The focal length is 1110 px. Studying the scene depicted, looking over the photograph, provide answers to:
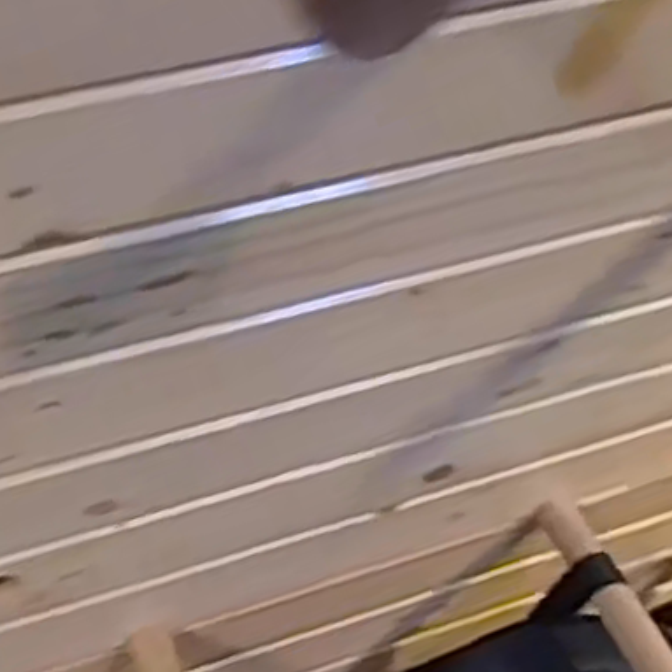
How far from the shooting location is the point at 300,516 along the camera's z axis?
72.3 cm

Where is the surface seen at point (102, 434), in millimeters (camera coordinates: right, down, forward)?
(-118, 49, 552)

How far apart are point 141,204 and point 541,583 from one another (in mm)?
511

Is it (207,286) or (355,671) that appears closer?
(207,286)

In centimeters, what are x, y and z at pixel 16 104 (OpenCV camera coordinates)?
(-11.6, -8.4, 39.0)

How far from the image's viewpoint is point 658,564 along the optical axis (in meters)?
1.006

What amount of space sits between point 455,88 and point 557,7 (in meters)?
0.051

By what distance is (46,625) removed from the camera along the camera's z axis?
67.6 cm

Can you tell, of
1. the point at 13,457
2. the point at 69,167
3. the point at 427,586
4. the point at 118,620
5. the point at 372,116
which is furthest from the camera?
the point at 427,586

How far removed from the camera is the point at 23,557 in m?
0.605

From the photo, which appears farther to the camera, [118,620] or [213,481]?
[118,620]

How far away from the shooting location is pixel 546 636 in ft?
2.568

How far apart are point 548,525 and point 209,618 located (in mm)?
248

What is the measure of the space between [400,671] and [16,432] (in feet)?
1.611

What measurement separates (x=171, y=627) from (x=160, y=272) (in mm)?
328

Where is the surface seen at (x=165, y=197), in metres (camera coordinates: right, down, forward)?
(-0.070, -0.057, 0.451)

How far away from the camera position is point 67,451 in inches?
21.49

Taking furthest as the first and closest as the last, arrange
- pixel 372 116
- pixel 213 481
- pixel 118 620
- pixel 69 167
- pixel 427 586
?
pixel 427 586 > pixel 118 620 > pixel 213 481 > pixel 372 116 > pixel 69 167

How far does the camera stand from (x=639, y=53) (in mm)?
504

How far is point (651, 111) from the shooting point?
527mm

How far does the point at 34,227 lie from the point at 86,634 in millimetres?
361

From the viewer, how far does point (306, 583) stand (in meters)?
0.781

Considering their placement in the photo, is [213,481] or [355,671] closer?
[213,481]
